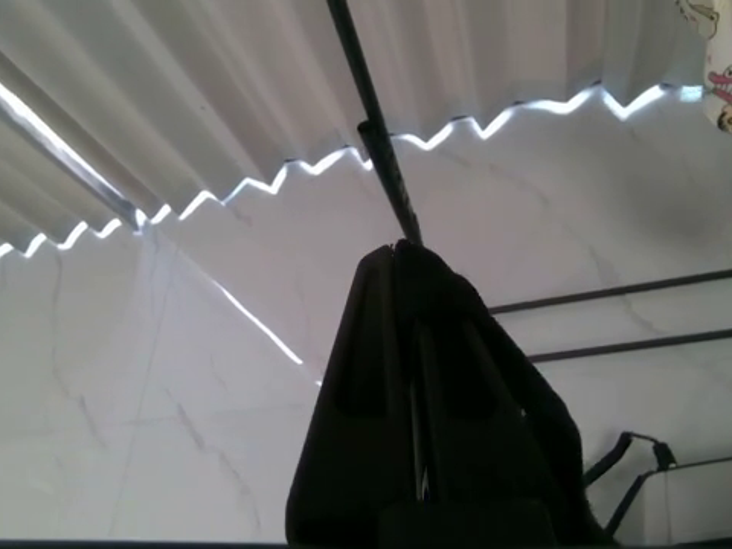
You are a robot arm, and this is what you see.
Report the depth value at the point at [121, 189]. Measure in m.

1.70

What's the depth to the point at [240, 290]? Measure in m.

1.52

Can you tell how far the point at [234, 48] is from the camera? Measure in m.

1.28

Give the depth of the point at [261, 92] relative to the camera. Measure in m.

1.40

